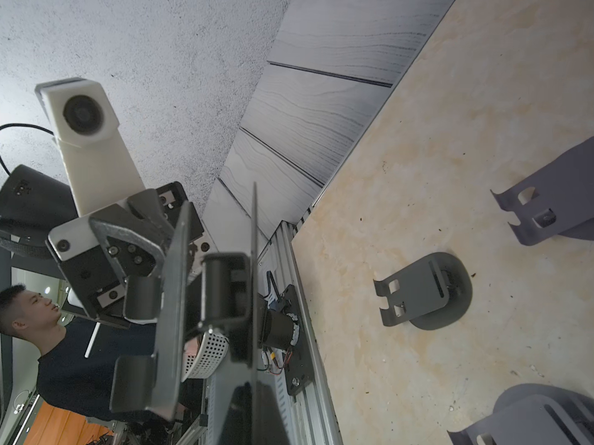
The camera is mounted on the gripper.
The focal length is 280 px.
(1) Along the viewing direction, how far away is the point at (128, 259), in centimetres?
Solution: 15.7 cm.
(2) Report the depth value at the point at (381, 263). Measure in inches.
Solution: 16.6 in.
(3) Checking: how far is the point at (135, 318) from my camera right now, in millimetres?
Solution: 122 mm.
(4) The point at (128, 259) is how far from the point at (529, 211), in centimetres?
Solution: 33.0 cm.
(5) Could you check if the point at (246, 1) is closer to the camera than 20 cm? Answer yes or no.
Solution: No.
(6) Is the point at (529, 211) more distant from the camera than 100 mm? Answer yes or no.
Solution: Yes.
